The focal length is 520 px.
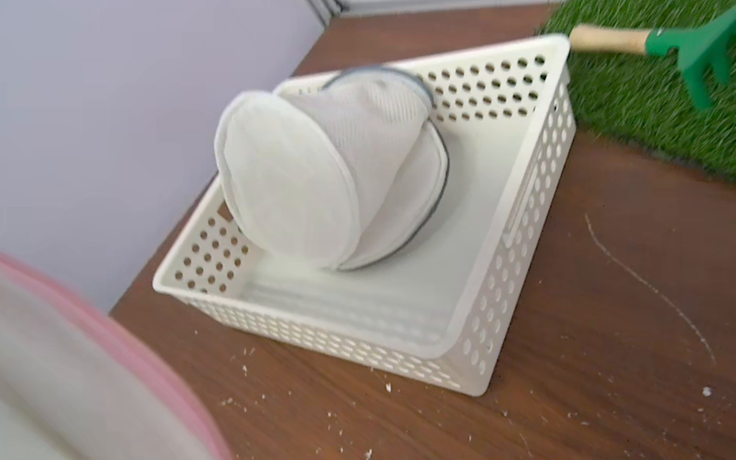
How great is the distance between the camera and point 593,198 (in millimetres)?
403

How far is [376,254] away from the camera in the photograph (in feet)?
1.542

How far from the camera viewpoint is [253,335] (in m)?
0.528

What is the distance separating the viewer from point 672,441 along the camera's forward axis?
0.277 meters

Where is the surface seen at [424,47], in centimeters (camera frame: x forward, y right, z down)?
(68.0, 7.6, -21.2)

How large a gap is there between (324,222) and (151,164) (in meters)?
0.404

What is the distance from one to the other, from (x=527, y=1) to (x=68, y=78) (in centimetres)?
56.1

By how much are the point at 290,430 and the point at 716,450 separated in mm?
308

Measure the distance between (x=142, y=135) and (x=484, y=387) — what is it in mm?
599

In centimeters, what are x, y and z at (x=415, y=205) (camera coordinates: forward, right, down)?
(46.9, 4.5, -1.9)

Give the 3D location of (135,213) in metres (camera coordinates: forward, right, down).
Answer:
(0.758, -0.319, -0.017)

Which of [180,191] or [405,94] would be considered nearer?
[405,94]

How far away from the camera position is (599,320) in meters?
0.342

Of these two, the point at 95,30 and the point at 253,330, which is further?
the point at 95,30

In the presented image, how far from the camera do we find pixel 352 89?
478mm

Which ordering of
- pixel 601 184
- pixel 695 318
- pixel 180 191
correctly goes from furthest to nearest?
pixel 180 191 > pixel 601 184 > pixel 695 318

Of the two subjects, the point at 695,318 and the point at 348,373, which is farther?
the point at 348,373

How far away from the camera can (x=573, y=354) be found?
33.8cm

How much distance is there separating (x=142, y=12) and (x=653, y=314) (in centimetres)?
70.2

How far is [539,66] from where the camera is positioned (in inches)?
16.41

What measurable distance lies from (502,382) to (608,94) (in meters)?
0.248

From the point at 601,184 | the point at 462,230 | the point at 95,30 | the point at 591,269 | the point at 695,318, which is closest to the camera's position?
the point at 695,318

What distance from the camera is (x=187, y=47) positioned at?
77.4 cm
